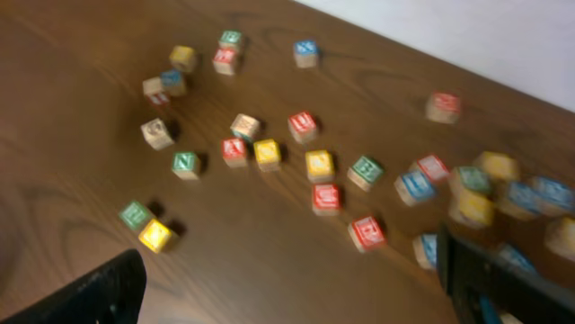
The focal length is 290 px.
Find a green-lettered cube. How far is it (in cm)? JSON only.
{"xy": [137, 215], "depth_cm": 38.3}
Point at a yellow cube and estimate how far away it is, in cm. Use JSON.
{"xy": [156, 234], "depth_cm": 37.3}
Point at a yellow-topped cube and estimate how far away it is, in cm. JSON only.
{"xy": [318, 157], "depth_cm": 39.9}
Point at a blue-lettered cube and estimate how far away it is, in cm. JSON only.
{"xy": [416, 190], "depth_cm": 37.1}
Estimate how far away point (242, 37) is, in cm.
54.6
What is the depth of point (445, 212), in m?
0.387
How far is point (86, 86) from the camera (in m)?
0.525
